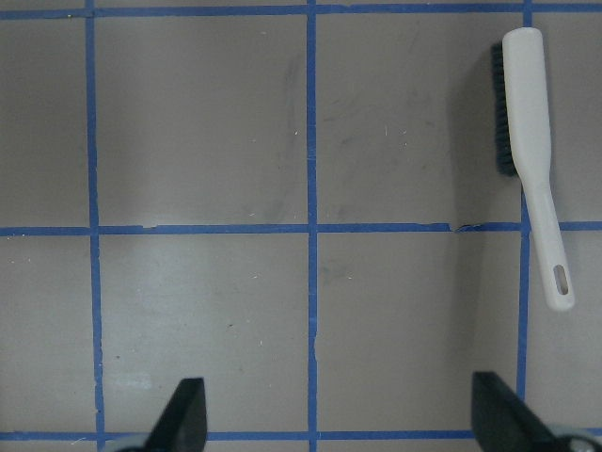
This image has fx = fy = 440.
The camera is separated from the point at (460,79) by 477 millimeters.
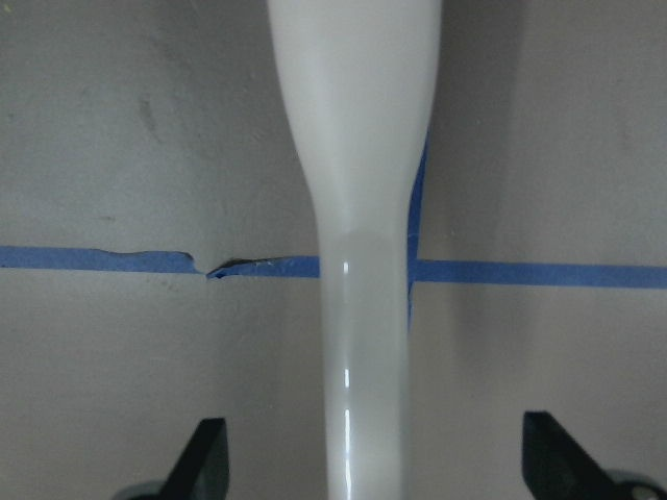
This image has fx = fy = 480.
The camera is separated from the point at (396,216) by 122 millimeters.
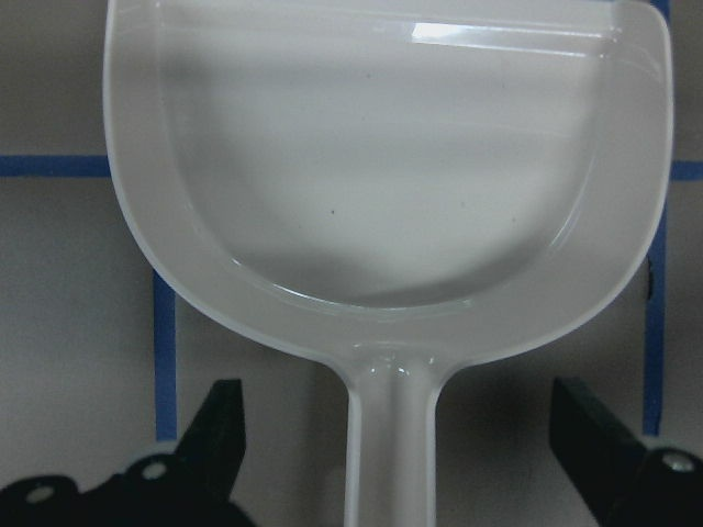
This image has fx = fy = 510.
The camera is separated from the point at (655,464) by 101 millimeters.
